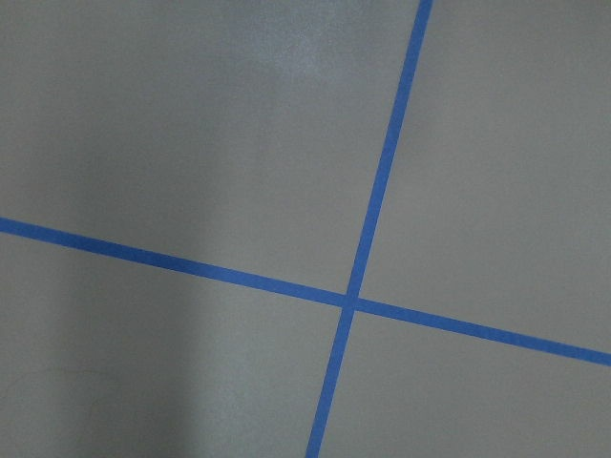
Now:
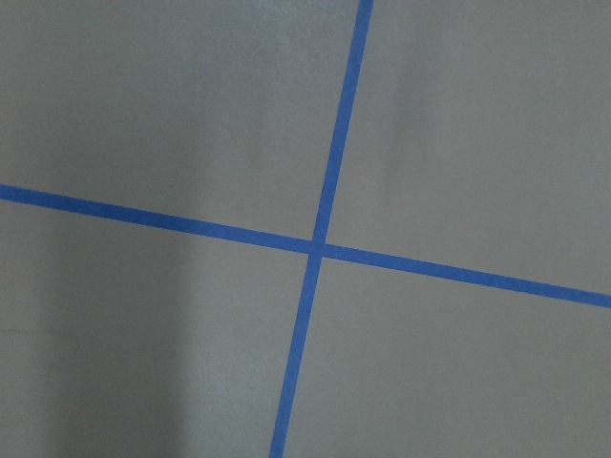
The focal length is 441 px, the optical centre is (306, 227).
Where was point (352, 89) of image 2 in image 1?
[391, 153]
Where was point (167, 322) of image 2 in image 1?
[205, 367]
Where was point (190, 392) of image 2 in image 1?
[222, 435]
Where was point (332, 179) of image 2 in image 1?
[368, 237]
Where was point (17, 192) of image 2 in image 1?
[72, 238]
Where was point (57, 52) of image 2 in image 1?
[118, 109]
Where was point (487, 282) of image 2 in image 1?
[509, 341]
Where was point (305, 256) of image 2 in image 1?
[339, 309]
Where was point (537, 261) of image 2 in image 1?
[558, 323]
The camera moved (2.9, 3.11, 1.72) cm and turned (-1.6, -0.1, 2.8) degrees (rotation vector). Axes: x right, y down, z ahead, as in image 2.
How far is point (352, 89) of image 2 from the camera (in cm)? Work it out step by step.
In image 1: (391, 153)
Lens distortion: small
Corrected for the turn = (391, 153) rotated by (1.6, 0.1, -2.8) degrees = (388, 136)
Parallax in y = 136 − 89 = 47 px
Pixels from centre = 136 − 227 = -91 px
Depth = (focal length × move down − pixels from centre × move ahead) ÷ parallax = (441 × 3.11 − (-91) × 1.72) ÷ 47 = (1371.51 − (-156.52)) ÷ 47 = 1528.03 ÷ 47 = 32.5 cm
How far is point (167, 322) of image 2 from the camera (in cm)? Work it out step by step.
In image 1: (205, 367)
Lens distortion: small
Corrected for the turn = (205, 367) rotated by (1.6, 0.1, -2.8) degrees = (213, 358)
Parallax in x = 213 − 167 = 46 px
Pixels from centre = 213 − 306 = -93 px
Depth = (focal length × move right − pixels from centre × move ahead) ÷ parallax = (441 × 2.9 − (-93) × 1.72) ÷ 46 = (1278.9 − (-159.96)) ÷ 46 = 1438.86 ÷ 46 = 31.3 cm
